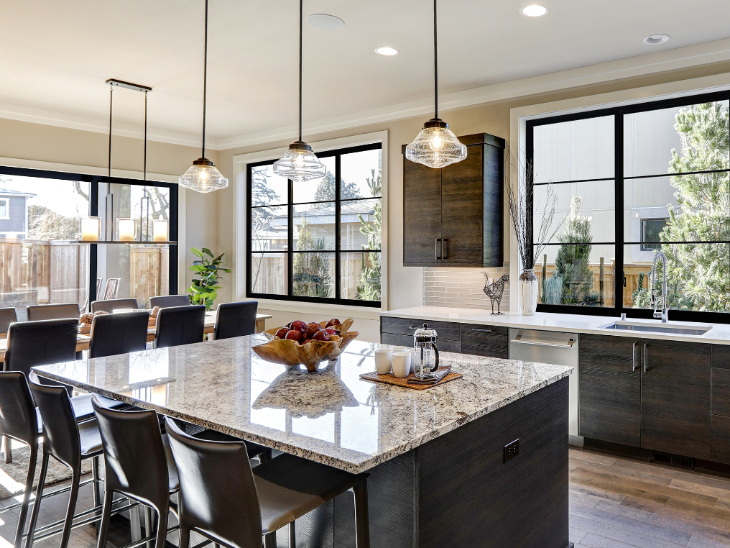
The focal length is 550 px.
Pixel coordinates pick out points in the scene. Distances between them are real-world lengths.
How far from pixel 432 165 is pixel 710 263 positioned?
2.48 metres

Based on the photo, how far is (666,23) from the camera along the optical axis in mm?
3342

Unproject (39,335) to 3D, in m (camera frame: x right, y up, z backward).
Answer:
(-2.02, -0.38, -3.41)

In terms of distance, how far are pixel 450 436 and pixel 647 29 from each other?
123 inches

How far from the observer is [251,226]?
6.82 meters

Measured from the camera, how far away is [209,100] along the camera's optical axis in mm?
5115

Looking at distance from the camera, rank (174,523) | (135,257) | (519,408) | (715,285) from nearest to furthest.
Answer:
(519,408)
(174,523)
(715,285)
(135,257)

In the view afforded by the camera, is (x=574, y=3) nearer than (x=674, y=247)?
Yes

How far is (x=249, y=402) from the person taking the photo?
178 cm

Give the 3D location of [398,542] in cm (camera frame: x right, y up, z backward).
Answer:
(9, -72, -148)

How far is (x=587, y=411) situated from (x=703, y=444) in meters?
0.67

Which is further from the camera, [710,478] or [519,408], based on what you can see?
[710,478]

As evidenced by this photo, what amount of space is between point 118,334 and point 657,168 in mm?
4013

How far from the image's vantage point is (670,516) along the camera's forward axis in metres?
2.76

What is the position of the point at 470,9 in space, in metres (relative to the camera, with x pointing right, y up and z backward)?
(0.61, 1.53, -3.19)

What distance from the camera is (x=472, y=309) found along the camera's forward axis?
4.77 m

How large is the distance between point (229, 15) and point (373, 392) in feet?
8.26

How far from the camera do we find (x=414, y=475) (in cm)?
145

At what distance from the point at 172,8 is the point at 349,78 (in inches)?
62.6

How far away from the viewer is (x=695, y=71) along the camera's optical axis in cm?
376

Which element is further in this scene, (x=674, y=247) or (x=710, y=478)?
(x=674, y=247)

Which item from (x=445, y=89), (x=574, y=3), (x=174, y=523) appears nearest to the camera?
(x=174, y=523)

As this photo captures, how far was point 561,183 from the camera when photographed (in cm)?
446
